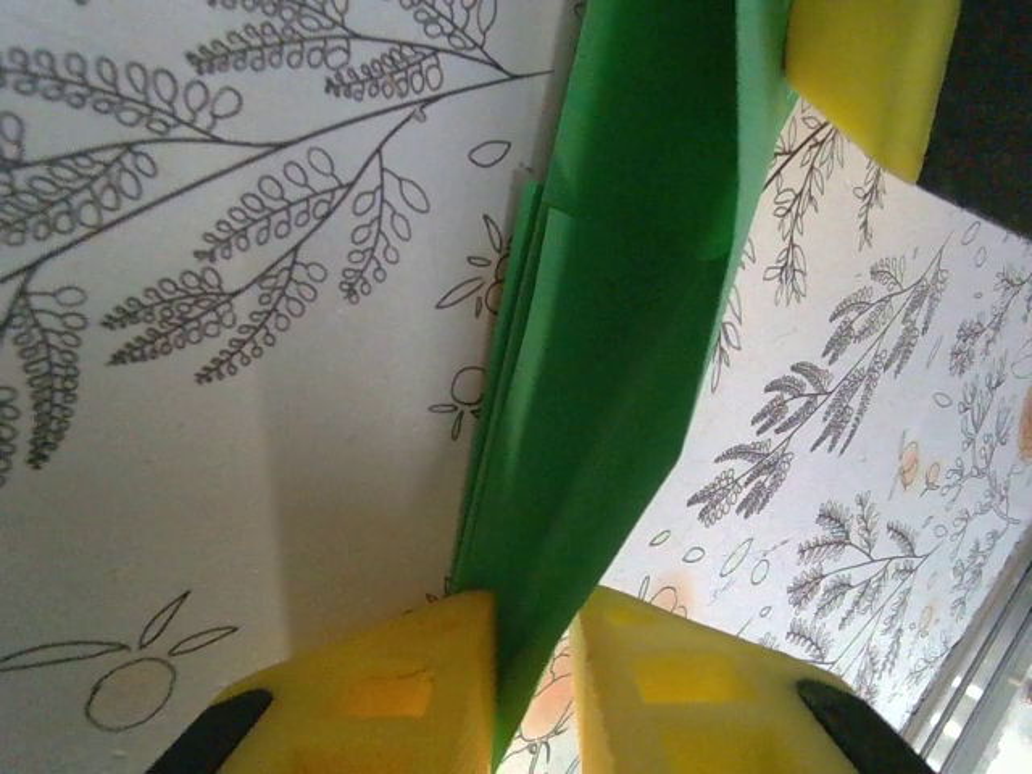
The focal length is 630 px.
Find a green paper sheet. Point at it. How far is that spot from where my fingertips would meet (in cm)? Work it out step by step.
Where the fingertips would meet: pixel (533, 617), depth ≈ 9.4 cm
Green paper sheet: pixel (629, 241), depth ≈ 8.7 cm
Forward = object depth - fingertip depth = 8.7 - 9.4 = -0.7 cm
Right of the fingertips ≈ 1.3 cm
Down from the fingertips ≈ -5.5 cm
Straight-line distance = √(forward² + right² + down²) = √((-0.7)² + 1.3² + (-5.5)²) = 5.7 cm
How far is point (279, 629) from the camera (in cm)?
7.7
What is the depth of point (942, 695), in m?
0.232
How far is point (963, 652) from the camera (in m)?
0.237
